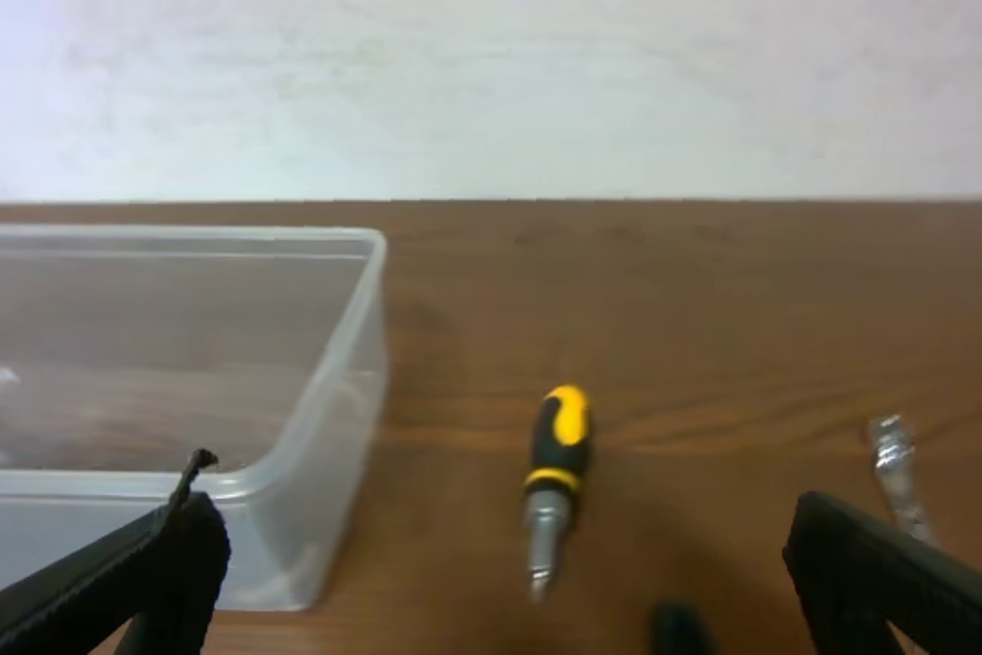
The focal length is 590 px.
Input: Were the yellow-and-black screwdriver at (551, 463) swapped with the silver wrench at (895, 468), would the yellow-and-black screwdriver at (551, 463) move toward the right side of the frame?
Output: yes
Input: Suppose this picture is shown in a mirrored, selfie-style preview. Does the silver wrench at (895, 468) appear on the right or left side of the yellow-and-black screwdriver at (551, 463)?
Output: left
